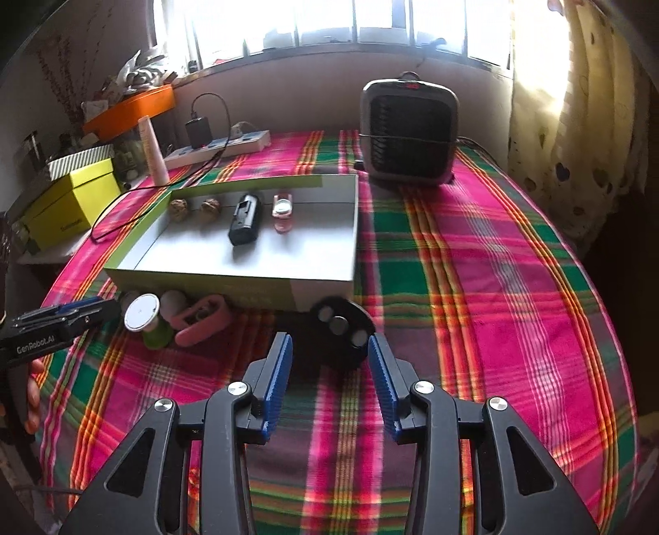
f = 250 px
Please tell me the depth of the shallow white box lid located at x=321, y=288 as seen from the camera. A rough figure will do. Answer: 15 cm
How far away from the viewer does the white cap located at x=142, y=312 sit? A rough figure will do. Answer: 15 cm
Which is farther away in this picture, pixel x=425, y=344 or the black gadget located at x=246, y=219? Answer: The black gadget located at x=246, y=219
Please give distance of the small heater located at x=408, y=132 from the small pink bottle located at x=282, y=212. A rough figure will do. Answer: 17 cm
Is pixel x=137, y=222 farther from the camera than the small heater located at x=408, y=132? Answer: Yes
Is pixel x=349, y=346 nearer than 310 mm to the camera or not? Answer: Yes
